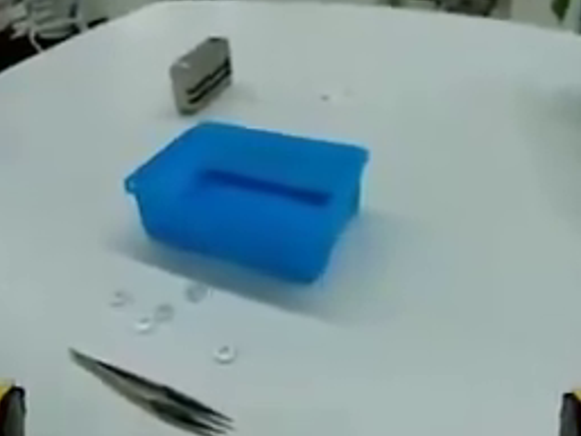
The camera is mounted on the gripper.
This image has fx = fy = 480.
The segment joining the tweezers at [152, 396] and pixel [371, 428] has a length of 12.8 cm.
From where the picture was taken, the washers at [161, 312] is about 32.2 cm away.
Measured from the camera, pixel [301, 10] is 100.1 cm away.
Looking at pixel [444, 312] and the tweezers at [152, 396], what sits nearer the lens is the tweezers at [152, 396].
The camera is separated from pixel [369, 211] by 40.6 cm.
